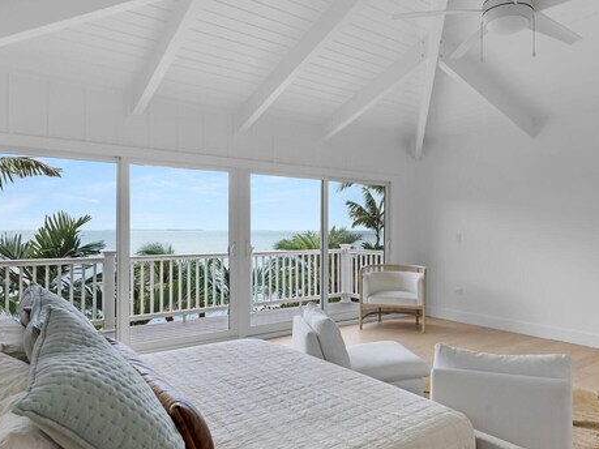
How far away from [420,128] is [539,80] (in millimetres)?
1506

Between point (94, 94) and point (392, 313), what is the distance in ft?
14.5

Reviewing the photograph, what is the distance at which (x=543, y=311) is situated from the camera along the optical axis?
4.86 metres

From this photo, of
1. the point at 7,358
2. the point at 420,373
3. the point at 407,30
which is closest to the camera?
the point at 7,358

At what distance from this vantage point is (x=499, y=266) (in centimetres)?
533

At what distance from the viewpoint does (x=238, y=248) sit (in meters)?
4.92

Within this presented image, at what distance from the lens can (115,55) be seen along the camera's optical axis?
150 inches

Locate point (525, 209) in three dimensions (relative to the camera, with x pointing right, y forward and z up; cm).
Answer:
(274, 506, 18)

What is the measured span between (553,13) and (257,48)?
258 centimetres

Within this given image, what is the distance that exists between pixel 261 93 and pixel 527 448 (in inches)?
149

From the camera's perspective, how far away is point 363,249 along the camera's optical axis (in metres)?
6.39

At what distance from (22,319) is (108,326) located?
8.42 ft

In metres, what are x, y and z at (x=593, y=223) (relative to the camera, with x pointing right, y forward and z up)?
(3.17, 4.43, 0.01)

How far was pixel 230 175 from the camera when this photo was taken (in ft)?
16.1

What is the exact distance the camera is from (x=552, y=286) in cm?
478

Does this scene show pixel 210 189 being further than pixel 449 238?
No

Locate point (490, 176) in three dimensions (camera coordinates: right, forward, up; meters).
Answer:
(2.47, 5.44, 0.62)

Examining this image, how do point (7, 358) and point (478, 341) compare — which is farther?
point (478, 341)

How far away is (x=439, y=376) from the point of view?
1864 millimetres

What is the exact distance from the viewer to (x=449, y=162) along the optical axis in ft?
19.5

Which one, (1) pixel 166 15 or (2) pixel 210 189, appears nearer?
(1) pixel 166 15

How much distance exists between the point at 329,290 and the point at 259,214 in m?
1.80

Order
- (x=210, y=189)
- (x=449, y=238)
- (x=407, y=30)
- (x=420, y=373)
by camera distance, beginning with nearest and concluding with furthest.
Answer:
1. (x=420, y=373)
2. (x=407, y=30)
3. (x=210, y=189)
4. (x=449, y=238)
